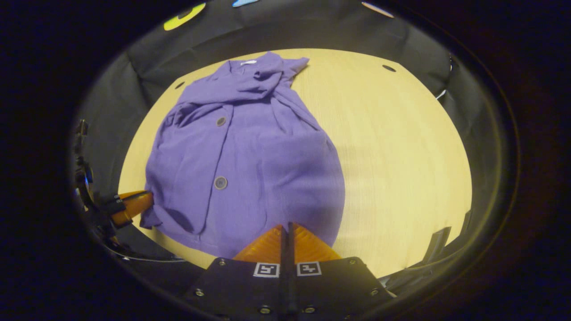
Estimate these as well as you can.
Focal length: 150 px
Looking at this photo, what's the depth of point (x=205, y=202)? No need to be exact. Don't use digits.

One hundred seventy-one millimetres

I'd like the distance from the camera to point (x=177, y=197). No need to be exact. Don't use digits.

One hundred seventy-five millimetres

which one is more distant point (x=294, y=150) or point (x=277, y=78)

Point (x=277, y=78)

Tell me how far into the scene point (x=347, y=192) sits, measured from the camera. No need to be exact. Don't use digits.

One hundred sixty-five millimetres

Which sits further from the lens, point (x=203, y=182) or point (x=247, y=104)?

Point (x=247, y=104)

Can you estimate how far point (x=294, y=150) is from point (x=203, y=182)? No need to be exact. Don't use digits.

One hundred forty-one millimetres

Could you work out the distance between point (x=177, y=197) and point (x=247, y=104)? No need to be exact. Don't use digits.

Two hundred twenty-four millimetres

